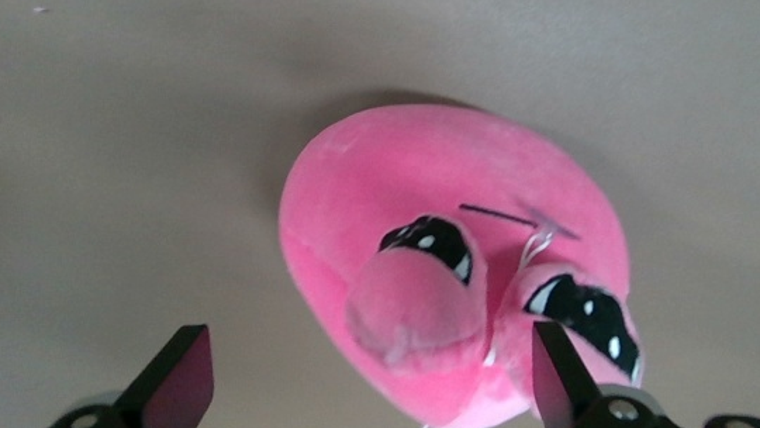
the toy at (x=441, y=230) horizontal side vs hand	right
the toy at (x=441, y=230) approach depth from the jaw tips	2.9 cm
